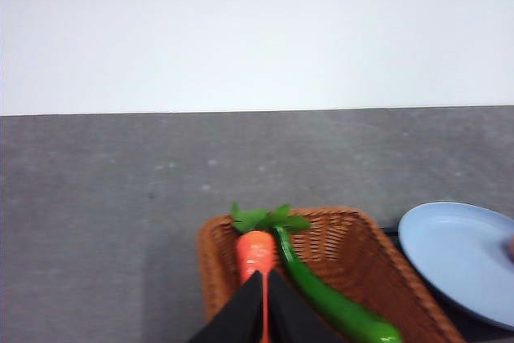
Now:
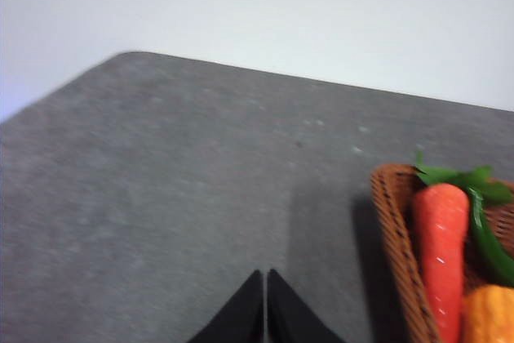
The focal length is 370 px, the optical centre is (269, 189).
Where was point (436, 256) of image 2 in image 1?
hidden
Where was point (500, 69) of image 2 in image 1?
[323, 77]
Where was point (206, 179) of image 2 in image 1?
[59, 263]
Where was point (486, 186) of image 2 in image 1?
[289, 220]
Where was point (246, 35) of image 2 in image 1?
[85, 83]
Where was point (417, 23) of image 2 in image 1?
[244, 50]
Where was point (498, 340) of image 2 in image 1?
out of view
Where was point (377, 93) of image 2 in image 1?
[226, 116]
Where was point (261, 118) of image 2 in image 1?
[113, 175]
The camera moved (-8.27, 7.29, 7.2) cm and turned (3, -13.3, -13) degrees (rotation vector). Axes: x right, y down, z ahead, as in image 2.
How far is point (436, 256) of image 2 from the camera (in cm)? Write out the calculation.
Match in image 1: hidden, so can't triangulate
Depth ≈ 26.7 cm
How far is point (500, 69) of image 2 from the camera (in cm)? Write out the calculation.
Match in image 1: (323, 77)
Lens distortion: small
With the camera's turn undone = (323, 77) rotated by (-3, 13.3, 13) degrees = (437, 116)
Disparity in x = 437 - 500 = -63 px
Pixels from centre = 437 - 269 = 168 px
Depth = (focal length * move right - pixels from centre * move ahead) / disparity = (370 * (-8.27) - 168 * 7.2) / (-63) = (-3059.9 - 1209.6) / (-63) = -4269.5 / (-63) = 67.8 cm
